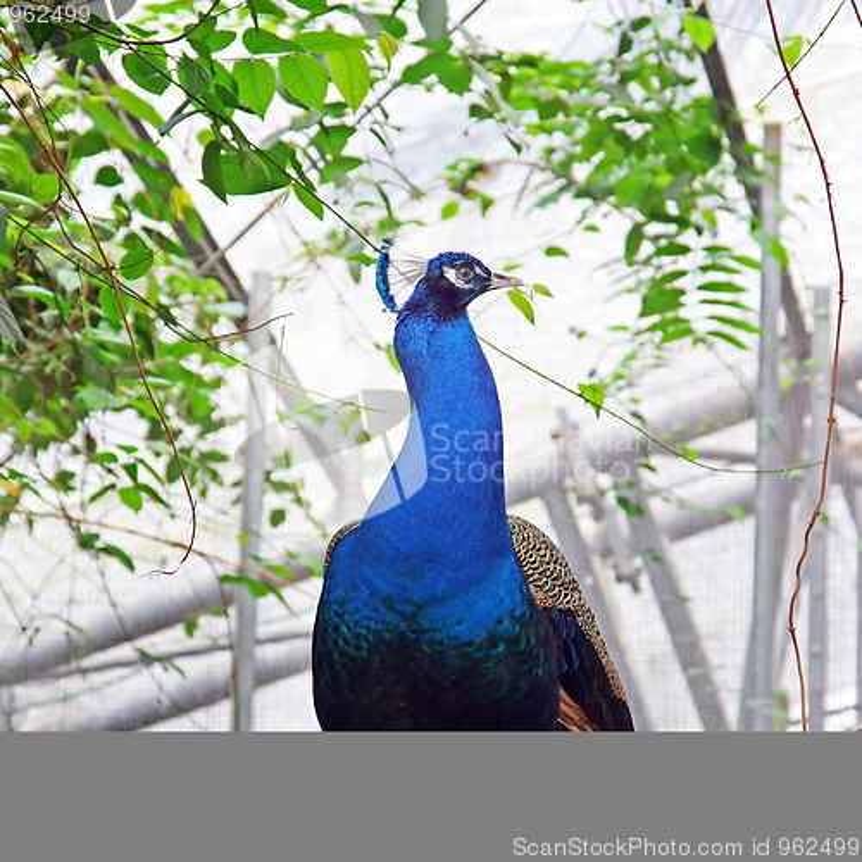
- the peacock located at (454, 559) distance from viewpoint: 1.35 m.
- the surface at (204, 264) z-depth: 1.86 m.
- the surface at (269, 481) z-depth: 1.84 m.
